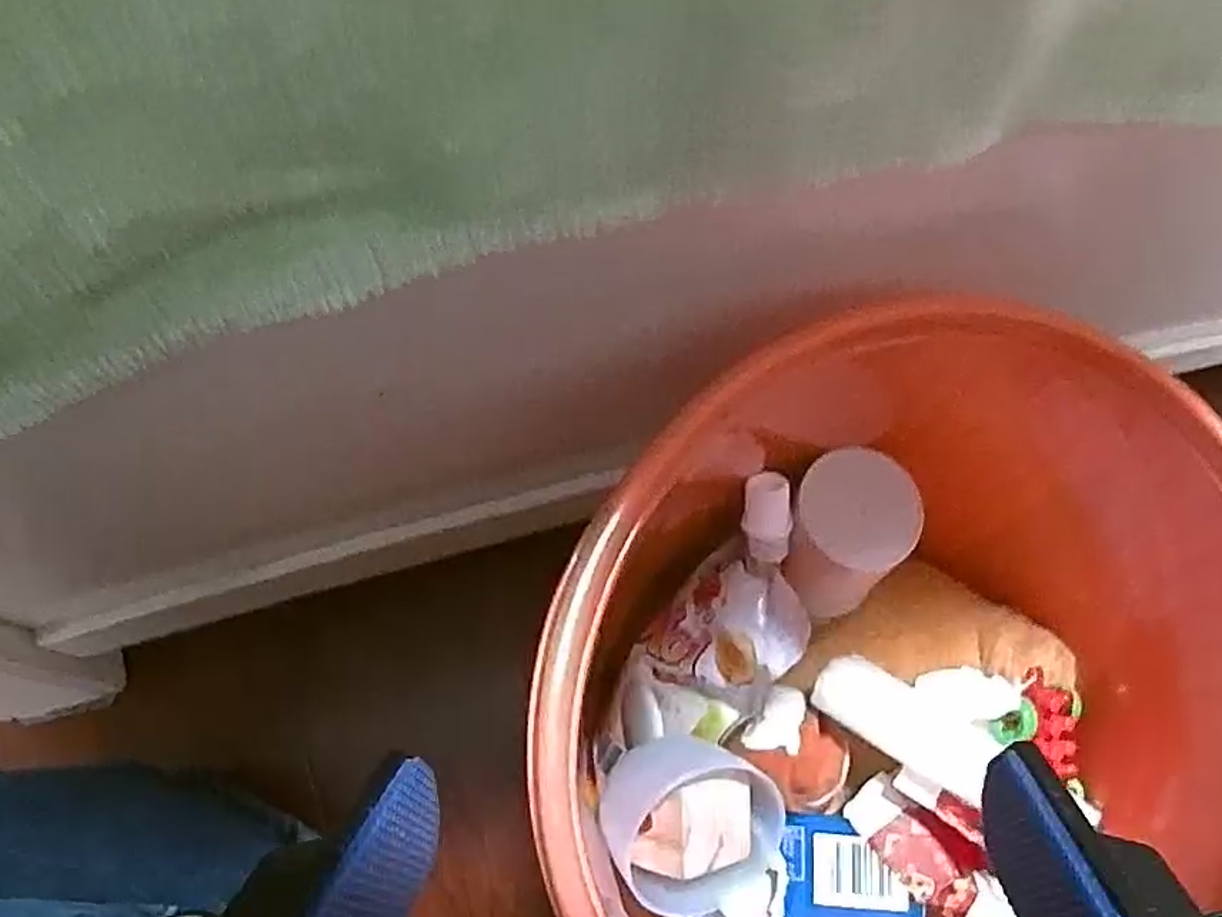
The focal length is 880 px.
To reach the horizontal middle of the picture, the orange bin at pixel (1092, 499) must slide left.
The side of the image the orange bin at pixel (1092, 499) must move toward to reach the trash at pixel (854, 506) is the left.
